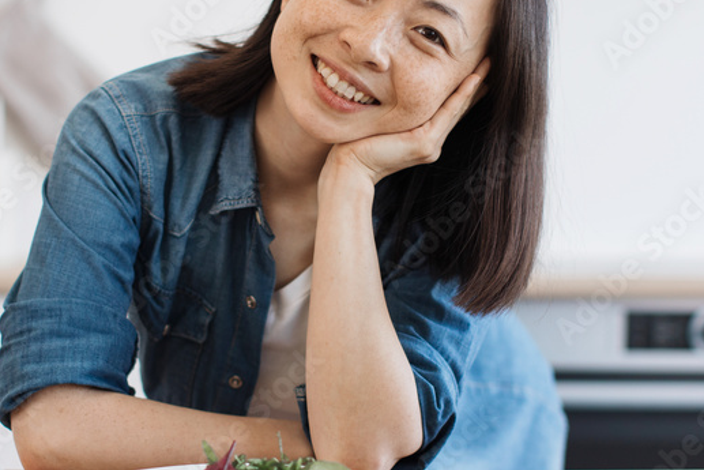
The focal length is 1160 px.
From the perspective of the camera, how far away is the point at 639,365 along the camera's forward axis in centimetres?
237

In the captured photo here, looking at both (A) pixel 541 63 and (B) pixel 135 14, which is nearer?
(A) pixel 541 63

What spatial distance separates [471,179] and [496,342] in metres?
0.31

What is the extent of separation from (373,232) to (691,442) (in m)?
1.25

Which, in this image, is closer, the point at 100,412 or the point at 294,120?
the point at 100,412

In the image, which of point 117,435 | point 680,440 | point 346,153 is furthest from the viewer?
point 680,440

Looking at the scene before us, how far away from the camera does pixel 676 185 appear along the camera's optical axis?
283 cm

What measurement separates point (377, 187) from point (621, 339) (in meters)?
1.10

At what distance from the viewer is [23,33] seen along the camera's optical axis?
2.67m

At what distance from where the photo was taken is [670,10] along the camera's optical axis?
284 cm

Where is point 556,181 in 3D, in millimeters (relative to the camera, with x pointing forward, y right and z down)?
(2766, 483, -126)

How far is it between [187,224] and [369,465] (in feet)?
1.19

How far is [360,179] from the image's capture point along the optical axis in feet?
4.12

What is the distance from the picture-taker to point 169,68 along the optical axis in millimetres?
1407

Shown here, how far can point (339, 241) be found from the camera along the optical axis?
47.1 inches

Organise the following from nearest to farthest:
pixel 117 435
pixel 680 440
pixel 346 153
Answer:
pixel 117 435 < pixel 346 153 < pixel 680 440

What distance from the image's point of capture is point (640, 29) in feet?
9.29

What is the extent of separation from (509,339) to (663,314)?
2.75 feet

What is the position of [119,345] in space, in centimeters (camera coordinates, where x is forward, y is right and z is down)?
(114, -23, 11)

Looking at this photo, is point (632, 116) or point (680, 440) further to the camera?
point (632, 116)

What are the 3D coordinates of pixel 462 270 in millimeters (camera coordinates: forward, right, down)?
(1323, 125, 40)

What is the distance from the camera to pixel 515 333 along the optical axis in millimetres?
1651

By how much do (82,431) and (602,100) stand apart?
2.03 metres
